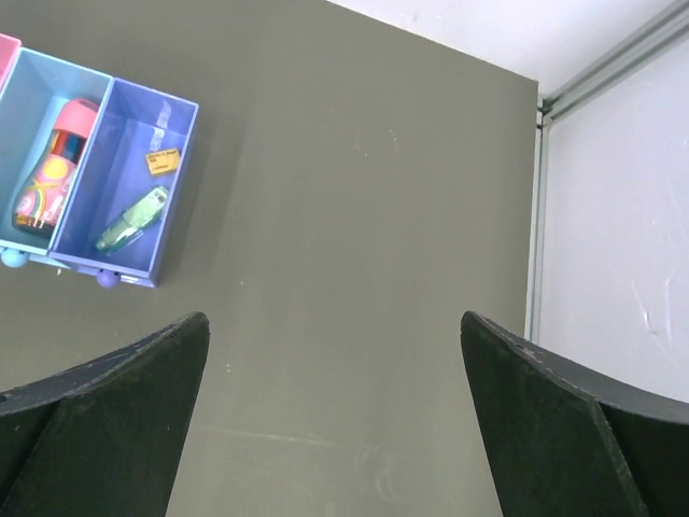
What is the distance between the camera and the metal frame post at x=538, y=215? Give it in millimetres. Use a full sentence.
In camera coordinates, the metal frame post at x=538, y=215 has a depth of 586 millimetres.
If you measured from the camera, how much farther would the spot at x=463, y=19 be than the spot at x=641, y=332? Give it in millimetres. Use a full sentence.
The extra depth of the spot at x=463, y=19 over the spot at x=641, y=332 is 92 millimetres.
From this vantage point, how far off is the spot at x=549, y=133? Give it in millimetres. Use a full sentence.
The distance between the camera and the spot at x=549, y=133 comes out to 620 millimetres.
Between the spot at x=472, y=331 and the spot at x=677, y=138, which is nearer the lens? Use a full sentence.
Of the spot at x=677, y=138 and the spot at x=472, y=331, the lower depth value goes to the spot at x=472, y=331.
